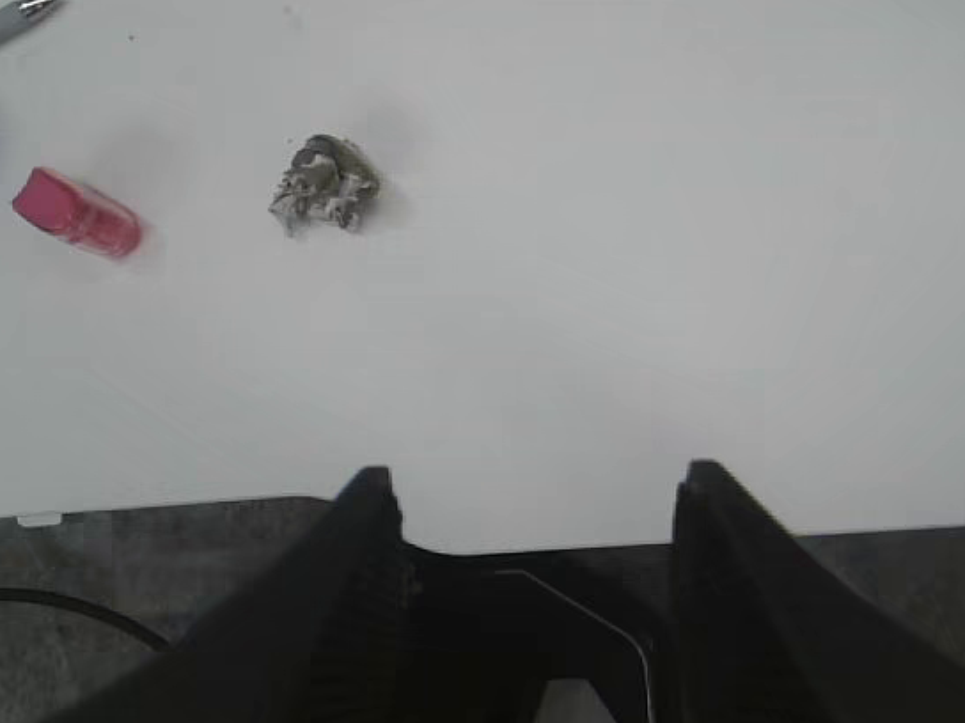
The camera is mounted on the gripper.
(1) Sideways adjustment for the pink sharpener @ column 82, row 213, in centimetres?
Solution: left: 15.7
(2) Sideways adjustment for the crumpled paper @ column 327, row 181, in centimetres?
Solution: left: 6.9
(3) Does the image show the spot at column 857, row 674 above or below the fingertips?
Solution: below
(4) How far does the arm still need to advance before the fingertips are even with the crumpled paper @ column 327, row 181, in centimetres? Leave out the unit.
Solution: 20.3
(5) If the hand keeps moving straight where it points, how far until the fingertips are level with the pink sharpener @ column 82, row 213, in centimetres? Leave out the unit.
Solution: 20.4
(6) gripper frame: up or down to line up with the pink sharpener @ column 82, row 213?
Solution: down
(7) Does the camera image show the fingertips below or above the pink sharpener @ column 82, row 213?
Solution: below
